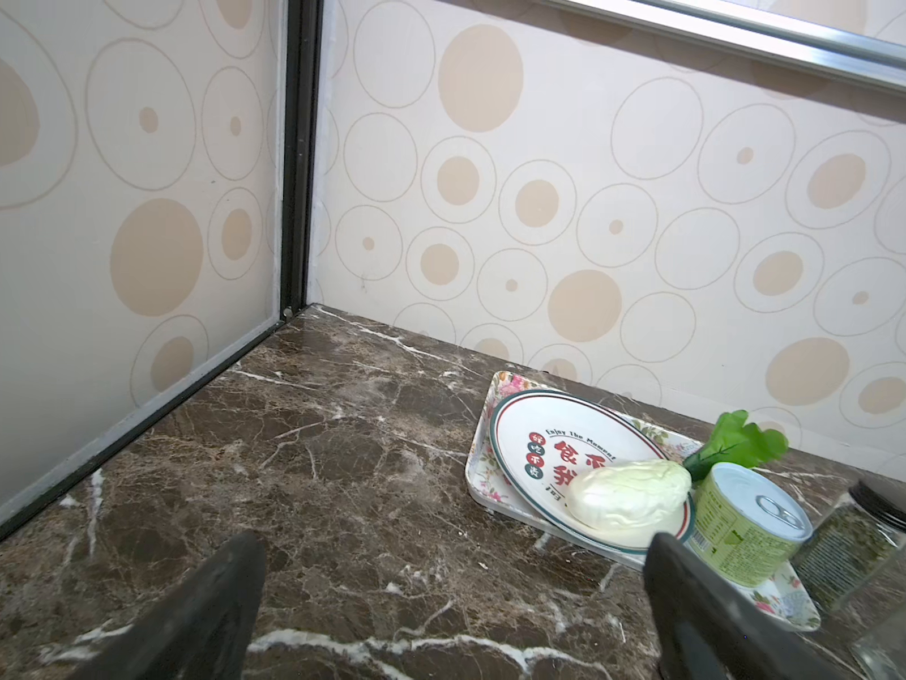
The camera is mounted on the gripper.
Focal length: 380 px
| the jar at x=876, y=518 distance (gripper tips) (mm) | 388 |
| the floral tray at x=781, y=598 z-depth (mm) | 315 |
| Wrist-cam up/down from the gripper axis toward the floral tray at x=781, y=598 | down |
| the floral tray at x=781, y=598 offset left or right of the gripper (mm) | 278 to the right |
